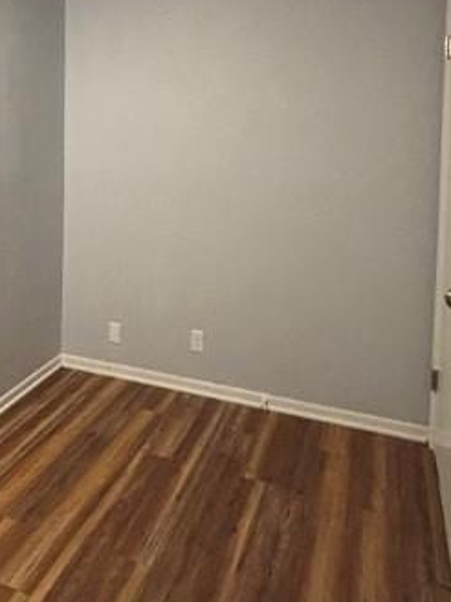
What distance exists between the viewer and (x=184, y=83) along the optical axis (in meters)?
2.91

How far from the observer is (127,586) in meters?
2.09

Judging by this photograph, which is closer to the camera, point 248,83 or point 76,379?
point 248,83

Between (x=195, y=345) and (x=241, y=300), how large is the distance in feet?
1.28

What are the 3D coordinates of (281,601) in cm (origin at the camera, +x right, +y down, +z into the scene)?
(14, 89, 214)

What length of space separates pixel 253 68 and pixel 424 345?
161 centimetres

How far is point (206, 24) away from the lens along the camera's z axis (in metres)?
2.79

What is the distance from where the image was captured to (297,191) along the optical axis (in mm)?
2968

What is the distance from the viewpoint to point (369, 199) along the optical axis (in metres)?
2.90

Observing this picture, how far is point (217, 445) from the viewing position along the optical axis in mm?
2948

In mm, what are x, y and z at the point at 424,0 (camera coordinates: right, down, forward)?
(953, -1444, 2557)

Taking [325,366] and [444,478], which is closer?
[444,478]

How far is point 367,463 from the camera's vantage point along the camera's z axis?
2.95 m

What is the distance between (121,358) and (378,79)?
2138 mm

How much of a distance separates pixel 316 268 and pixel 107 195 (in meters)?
1.24

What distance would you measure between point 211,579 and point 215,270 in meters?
1.47

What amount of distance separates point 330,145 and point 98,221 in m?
1.41

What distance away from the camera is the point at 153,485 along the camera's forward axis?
2608 mm

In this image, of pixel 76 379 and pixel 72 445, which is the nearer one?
pixel 72 445

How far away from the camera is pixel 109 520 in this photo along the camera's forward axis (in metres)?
2.37

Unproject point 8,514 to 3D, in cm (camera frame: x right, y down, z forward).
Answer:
(-87, 79, 233)
